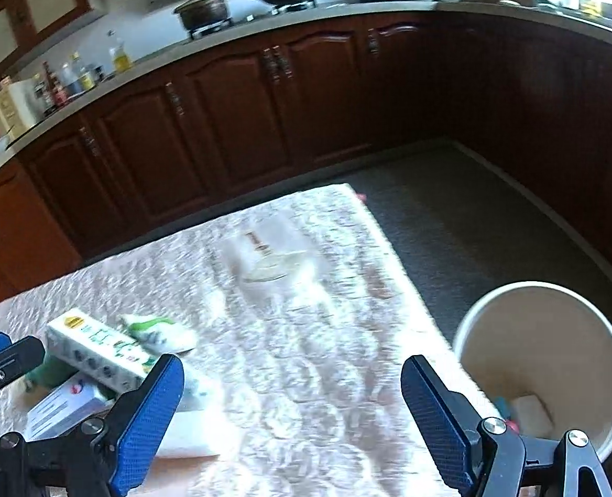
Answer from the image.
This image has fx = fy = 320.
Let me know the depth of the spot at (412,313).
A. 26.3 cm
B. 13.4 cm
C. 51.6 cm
A.

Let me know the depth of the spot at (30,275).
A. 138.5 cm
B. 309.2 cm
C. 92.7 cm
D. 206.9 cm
C.

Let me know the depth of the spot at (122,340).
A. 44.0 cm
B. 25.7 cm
B.

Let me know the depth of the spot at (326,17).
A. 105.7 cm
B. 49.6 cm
A.

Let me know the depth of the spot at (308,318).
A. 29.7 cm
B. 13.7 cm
A.

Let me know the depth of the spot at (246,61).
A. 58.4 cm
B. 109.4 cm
B.

